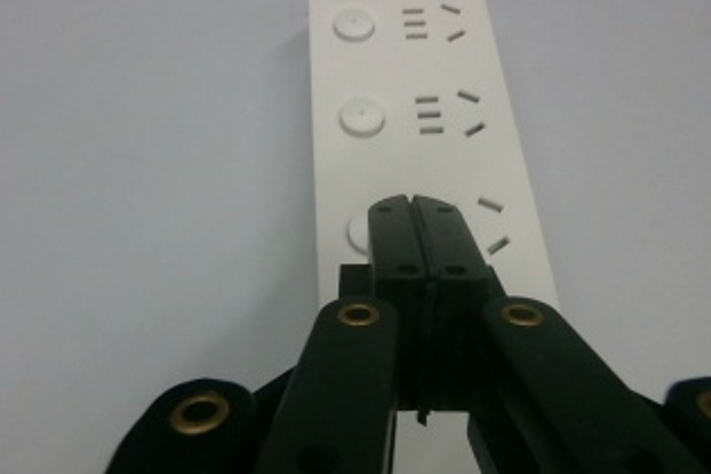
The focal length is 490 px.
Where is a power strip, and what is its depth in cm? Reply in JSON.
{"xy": [411, 118], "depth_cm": 16.6}
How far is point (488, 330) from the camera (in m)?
0.073
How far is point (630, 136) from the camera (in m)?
0.202
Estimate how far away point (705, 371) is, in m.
0.163
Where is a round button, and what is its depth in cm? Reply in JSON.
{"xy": [362, 116], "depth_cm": 16.4}
